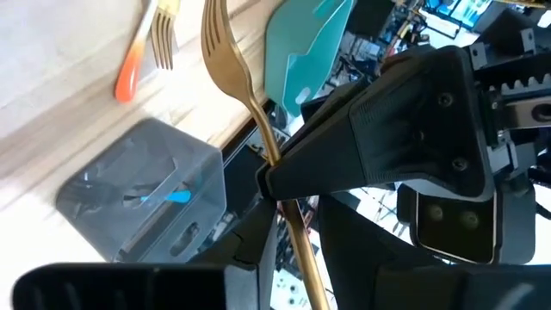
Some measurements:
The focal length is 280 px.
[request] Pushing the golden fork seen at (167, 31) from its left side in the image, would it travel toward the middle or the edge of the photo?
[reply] The middle.
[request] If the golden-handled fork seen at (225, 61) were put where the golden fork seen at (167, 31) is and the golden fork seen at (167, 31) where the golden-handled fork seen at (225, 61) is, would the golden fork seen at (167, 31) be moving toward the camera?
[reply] Yes.
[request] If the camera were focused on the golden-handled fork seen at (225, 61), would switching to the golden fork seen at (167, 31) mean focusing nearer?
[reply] No.
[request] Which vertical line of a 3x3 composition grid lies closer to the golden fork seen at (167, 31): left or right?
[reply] Left.
